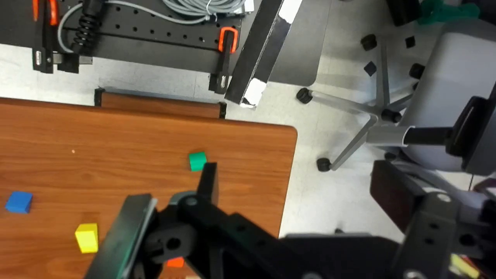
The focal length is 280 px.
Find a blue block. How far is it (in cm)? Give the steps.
Location: (18, 204)
Edges: (16, 212), (20, 191)
Size in pixels = √((20 − 16)² + (212 − 191)²) = 21 px
Actual size ≈ 3.5 cm
Distance from the camera = focal length × actual size ÷ size in pixels = 280 × 3.5 ÷ 21 = 46.7 cm
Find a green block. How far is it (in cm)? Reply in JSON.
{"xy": [197, 157], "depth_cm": 51.7}
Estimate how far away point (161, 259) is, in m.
0.113
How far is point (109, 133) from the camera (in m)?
0.488
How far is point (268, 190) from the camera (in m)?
0.582
